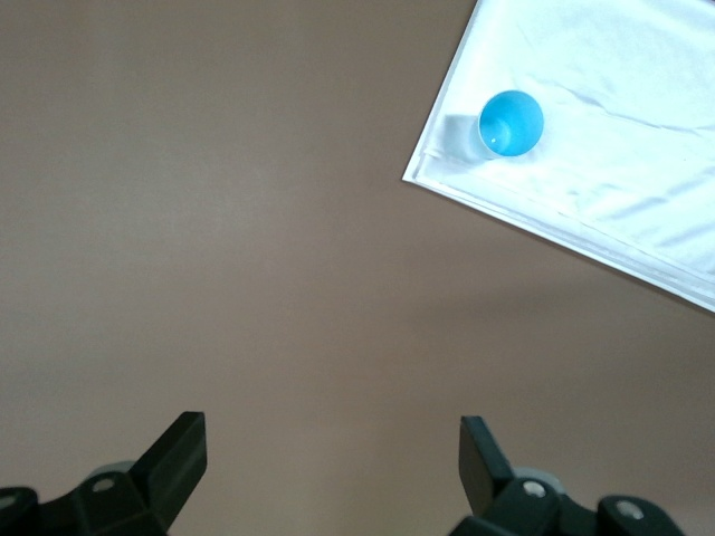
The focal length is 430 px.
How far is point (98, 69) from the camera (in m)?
0.562
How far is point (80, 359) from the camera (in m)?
0.608
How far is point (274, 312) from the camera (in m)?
0.603
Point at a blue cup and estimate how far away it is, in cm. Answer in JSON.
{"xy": [509, 123], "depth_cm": 52.1}
